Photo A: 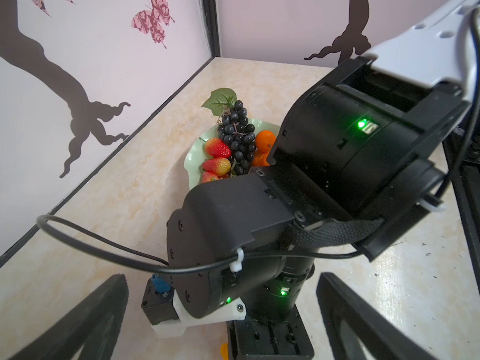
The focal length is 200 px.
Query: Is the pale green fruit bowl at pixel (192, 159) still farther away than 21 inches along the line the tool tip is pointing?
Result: No.
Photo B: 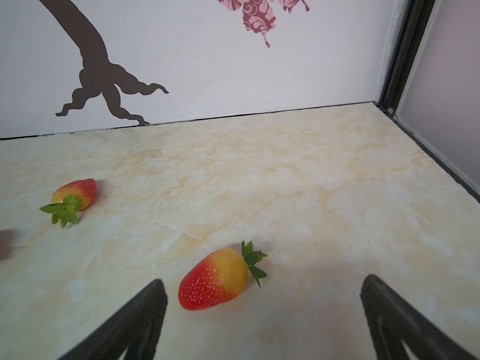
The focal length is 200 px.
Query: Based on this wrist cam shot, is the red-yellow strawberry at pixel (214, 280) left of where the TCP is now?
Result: Yes.
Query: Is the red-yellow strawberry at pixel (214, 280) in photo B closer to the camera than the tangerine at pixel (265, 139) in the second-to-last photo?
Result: Yes.
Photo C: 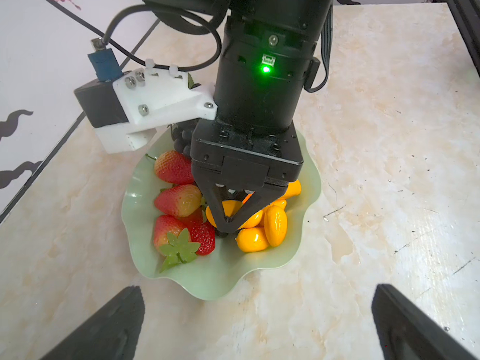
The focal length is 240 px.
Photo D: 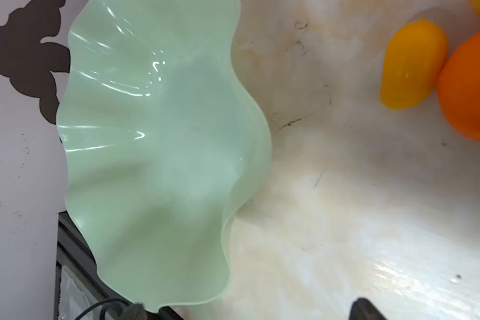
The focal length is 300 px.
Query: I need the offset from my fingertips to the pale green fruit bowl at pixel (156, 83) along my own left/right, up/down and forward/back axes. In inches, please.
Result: 3.3 inches left / 0.2 inches up / 8.6 inches forward.
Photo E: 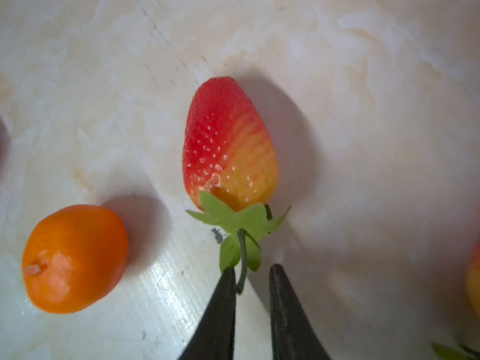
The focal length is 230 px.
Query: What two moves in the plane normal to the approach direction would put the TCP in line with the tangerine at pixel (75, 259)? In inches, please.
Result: 2.7 inches left / 0.4 inches up.
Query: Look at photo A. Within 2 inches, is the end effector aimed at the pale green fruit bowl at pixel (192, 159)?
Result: No.
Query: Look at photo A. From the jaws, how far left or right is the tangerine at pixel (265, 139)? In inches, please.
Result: 3.8 inches right.
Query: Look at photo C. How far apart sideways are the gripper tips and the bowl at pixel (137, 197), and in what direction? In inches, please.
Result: 5.5 inches left.
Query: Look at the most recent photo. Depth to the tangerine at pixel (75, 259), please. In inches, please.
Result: 3.5 inches.
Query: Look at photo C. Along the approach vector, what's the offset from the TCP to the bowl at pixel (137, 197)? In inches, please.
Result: 7.3 inches.
